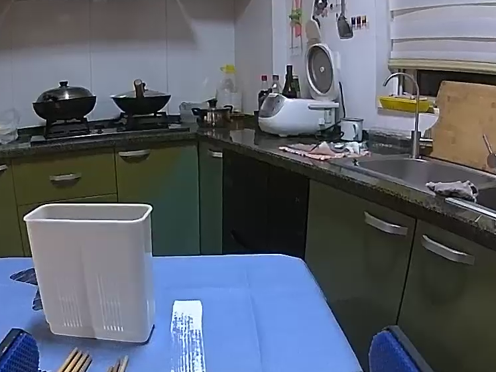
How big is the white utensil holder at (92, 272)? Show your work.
Real size ~ 16.7 cm
Opposite edges: (87, 203), (91, 338)
Apparent size = sqrt((91 - 87)**2 + (338 - 203)**2) = 135 px
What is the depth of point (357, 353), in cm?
101.0
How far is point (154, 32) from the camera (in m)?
2.216
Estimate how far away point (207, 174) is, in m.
1.885
